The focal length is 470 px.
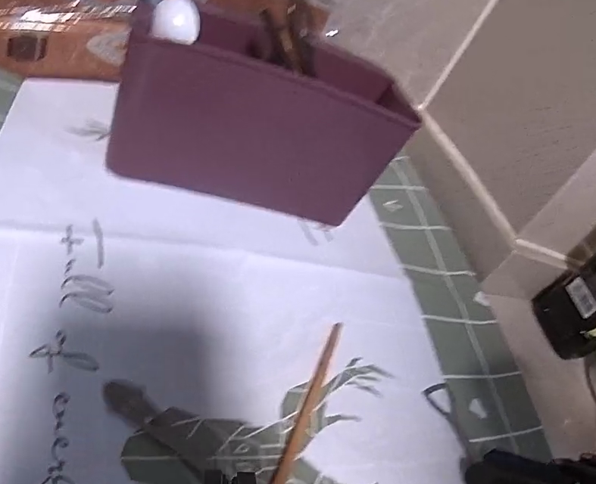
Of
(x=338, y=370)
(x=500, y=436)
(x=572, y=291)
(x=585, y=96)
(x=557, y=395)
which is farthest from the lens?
(x=572, y=291)

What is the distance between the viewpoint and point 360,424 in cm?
23.6

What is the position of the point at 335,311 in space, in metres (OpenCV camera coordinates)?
(0.024, 0.043, 0.287)

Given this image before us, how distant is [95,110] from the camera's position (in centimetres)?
33.5

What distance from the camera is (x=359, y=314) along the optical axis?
0.971 ft

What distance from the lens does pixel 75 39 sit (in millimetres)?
330

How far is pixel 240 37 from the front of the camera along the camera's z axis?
0.30 m

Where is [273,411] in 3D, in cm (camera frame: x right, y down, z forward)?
(-1.1, 8.3, 21.8)

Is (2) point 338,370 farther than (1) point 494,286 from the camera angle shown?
No

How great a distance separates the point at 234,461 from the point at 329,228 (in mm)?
199

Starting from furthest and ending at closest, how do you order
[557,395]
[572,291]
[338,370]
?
[572,291]
[557,395]
[338,370]

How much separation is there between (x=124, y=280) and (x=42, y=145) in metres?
0.13

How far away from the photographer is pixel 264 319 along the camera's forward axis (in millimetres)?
257

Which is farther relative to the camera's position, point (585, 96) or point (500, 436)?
point (585, 96)

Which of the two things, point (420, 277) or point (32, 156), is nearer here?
point (32, 156)

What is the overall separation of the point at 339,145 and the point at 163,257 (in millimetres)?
131

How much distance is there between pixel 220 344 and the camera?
0.23 meters

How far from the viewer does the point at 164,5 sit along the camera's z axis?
10.15 inches

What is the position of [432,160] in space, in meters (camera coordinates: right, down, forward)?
(0.137, -0.088, 0.462)

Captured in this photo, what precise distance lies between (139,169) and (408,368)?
0.699 ft

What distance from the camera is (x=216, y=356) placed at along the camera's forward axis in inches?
8.90

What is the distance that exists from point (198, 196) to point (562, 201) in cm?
29.2

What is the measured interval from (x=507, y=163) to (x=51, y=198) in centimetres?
36.8
